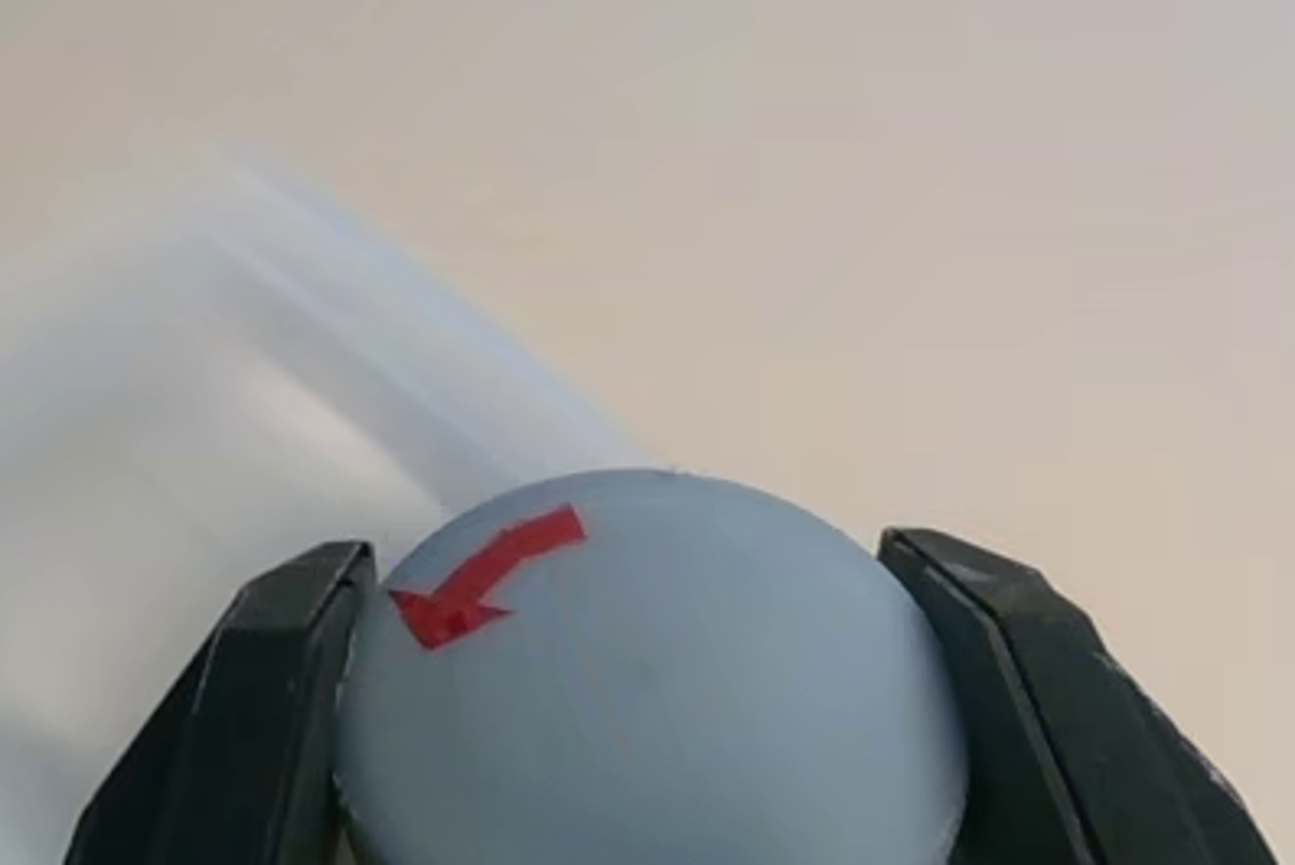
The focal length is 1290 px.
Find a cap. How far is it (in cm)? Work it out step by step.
Pixel: (650, 752)
Edge pixels: (340, 760), (963, 760)
Span in the image = 963 − 340 = 623 px
Real span ≈ 4.8 cm
Depth = focal length × real span / span in the image = 1290 × 4.8 / 623 = 9.9 cm
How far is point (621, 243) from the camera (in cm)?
26.4
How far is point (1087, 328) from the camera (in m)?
0.241
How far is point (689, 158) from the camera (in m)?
0.281
